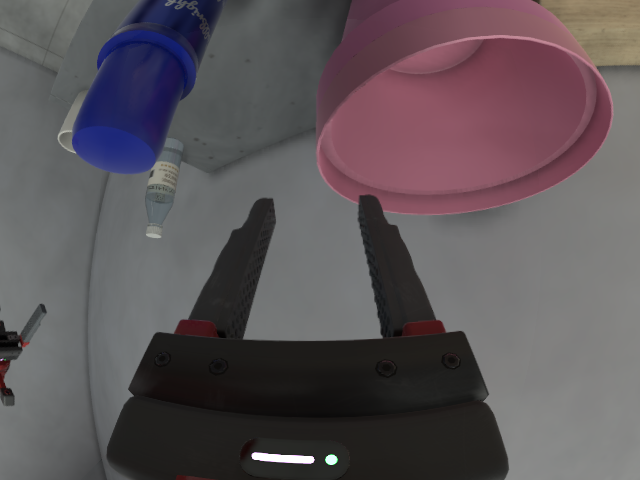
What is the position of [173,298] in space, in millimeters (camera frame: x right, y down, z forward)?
(-385, 154, 663)

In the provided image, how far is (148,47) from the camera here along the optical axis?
0.10 m

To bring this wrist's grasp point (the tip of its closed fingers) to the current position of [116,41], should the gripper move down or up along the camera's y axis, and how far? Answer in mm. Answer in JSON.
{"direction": "up", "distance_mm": 90}

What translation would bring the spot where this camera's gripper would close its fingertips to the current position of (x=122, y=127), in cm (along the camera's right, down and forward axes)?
(-8.5, -3.1, -7.0)

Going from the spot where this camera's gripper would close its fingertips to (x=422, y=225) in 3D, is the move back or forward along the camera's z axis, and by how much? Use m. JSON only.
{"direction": "forward", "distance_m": 0.215}

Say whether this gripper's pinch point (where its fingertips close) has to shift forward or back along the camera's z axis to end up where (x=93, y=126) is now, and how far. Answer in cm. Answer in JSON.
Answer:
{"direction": "back", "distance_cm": 7.8}

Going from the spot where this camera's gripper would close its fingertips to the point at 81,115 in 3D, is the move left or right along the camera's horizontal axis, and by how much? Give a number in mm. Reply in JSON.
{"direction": "left", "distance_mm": 109}

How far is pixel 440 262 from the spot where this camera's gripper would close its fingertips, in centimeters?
25.8

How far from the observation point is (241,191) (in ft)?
1.96

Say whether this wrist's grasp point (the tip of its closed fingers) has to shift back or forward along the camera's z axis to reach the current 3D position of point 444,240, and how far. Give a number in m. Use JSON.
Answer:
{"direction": "forward", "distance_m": 0.194}

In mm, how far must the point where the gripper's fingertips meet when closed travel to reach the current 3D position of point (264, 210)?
33

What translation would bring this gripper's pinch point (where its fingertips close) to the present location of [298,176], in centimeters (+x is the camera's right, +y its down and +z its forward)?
(-3.8, -10.1, 35.3)

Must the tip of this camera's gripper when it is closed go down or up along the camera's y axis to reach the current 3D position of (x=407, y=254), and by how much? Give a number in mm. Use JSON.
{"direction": "down", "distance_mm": 24}

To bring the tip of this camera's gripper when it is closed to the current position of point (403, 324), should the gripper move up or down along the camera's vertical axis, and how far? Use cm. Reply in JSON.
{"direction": "down", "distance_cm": 4.4}

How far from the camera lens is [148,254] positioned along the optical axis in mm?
791

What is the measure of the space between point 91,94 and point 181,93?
2.20 inches

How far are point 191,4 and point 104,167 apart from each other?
0.11 metres

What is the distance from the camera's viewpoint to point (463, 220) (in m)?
0.35

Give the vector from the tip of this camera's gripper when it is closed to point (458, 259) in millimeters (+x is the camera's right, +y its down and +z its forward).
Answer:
(187, 45, 179)

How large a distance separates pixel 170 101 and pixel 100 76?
0.04 m
